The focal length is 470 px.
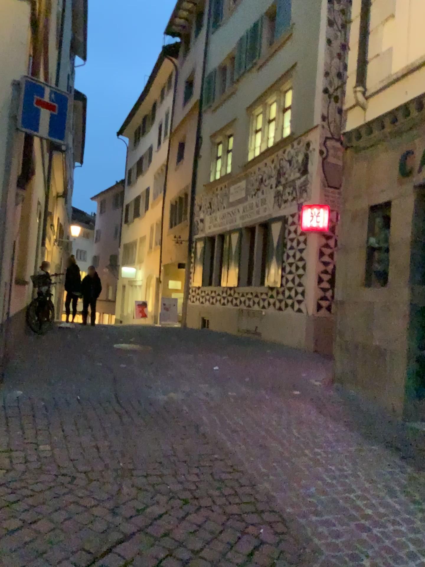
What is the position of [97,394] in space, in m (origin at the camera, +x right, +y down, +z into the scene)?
(-1.16, 1.19, 4.74)

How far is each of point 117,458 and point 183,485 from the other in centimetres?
56

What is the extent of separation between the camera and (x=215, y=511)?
2.73 metres

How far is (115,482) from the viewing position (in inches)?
115

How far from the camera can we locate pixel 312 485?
325 centimetres

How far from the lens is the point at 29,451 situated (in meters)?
3.20

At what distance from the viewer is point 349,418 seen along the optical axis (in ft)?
15.5

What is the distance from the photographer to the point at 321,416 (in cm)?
477

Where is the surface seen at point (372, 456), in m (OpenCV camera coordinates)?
(1.33, 1.48, 3.85)

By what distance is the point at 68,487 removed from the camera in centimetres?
278

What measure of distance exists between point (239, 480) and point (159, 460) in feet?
1.93

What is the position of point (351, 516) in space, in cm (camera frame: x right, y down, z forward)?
(87, 148, 289)

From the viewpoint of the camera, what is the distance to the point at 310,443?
4.03 metres

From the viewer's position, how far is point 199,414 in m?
4.53
